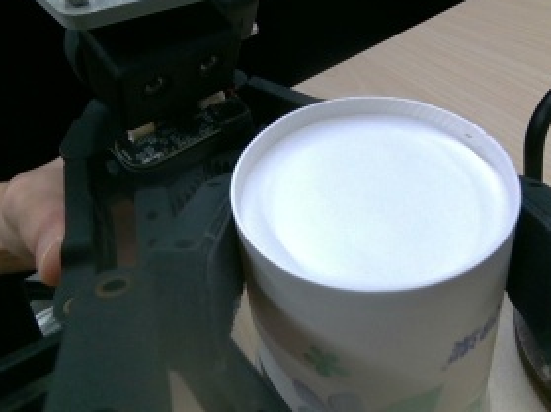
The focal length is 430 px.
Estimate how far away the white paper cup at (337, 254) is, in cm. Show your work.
Actual span ≈ 4.2 cm
Edges: (245, 254), (508, 254)
Span in pixels = 508 − 245 = 263 px
Depth = focal length × actual span / span in pixels = 430 × 4.2 / 263 = 6.9 cm
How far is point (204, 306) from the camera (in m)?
0.065
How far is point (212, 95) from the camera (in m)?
0.155
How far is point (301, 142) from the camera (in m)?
0.083
